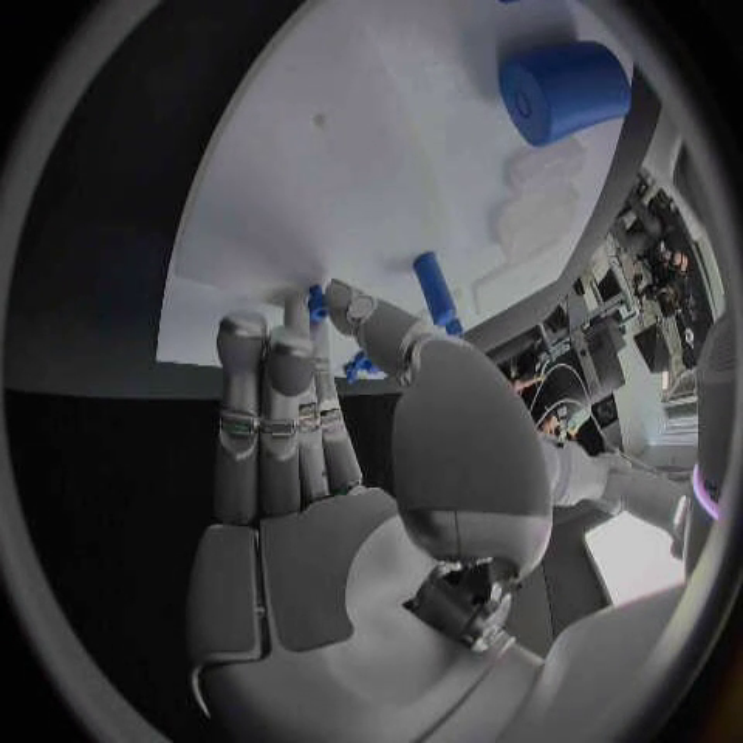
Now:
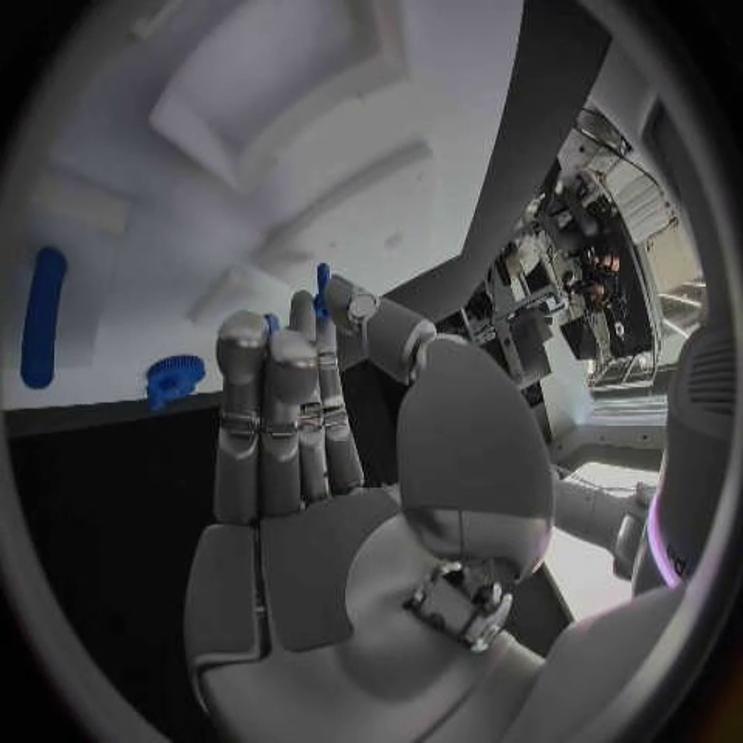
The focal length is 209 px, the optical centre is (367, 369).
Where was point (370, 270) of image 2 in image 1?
[511, 294]
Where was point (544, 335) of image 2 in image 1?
[617, 344]
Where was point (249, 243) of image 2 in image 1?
[477, 278]
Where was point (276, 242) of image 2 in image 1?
[487, 278]
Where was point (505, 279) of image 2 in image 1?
[577, 288]
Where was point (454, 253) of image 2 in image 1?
[553, 278]
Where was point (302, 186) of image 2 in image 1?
[510, 255]
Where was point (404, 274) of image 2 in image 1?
[523, 296]
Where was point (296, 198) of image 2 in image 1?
[505, 260]
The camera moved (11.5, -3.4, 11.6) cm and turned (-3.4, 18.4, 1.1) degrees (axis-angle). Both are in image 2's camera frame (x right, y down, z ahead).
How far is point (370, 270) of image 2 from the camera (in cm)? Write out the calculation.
Match in image 1: (511, 294)
Lens distortion: too large to triangulate
Depth by eye ≈ 18.8 cm
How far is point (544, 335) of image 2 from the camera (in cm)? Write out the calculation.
Match in image 1: (617, 344)
Lens distortion: too large to triangulate
Depth by eye ≈ 113.4 cm
